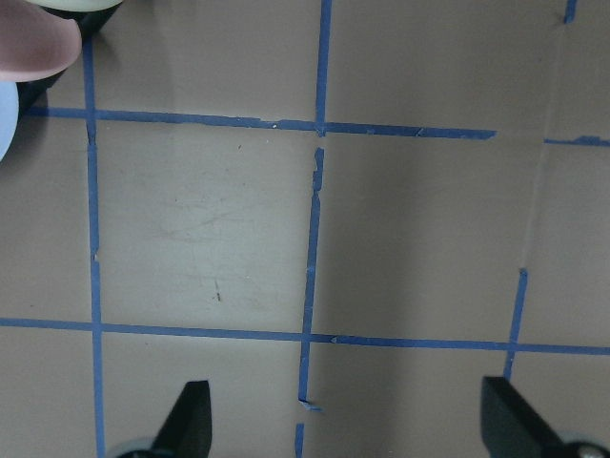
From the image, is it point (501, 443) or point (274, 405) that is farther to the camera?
point (274, 405)

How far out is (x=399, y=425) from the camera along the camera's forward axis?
21.89 inches

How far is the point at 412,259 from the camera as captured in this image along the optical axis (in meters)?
0.506

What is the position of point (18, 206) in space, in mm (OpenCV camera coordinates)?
(-318, -23, 480)

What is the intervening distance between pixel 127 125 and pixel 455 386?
0.482m

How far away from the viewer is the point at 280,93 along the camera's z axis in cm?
45.9

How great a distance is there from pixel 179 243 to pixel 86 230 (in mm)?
102

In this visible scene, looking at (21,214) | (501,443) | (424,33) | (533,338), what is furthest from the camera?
(533,338)

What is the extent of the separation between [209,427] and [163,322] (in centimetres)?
41.0

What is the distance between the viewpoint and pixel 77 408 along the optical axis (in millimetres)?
538

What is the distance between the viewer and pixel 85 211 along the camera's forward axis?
0.483m

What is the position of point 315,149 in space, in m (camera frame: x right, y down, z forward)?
(0.003, -0.083, 0.474)

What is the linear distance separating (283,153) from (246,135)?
43 millimetres

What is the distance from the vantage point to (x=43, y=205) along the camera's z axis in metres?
0.481

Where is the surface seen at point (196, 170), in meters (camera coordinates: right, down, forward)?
(-0.124, -0.061, 0.476)

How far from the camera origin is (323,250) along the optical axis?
0.501m

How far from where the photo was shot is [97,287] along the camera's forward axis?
50.4 cm

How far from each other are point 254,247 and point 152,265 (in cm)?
11.7

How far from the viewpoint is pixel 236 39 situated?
0.444 meters

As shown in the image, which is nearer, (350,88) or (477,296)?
(350,88)

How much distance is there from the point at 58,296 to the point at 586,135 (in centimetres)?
60.9

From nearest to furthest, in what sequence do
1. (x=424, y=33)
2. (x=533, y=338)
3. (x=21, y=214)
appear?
(x=424, y=33)
(x=21, y=214)
(x=533, y=338)

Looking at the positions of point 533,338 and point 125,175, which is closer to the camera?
point 125,175
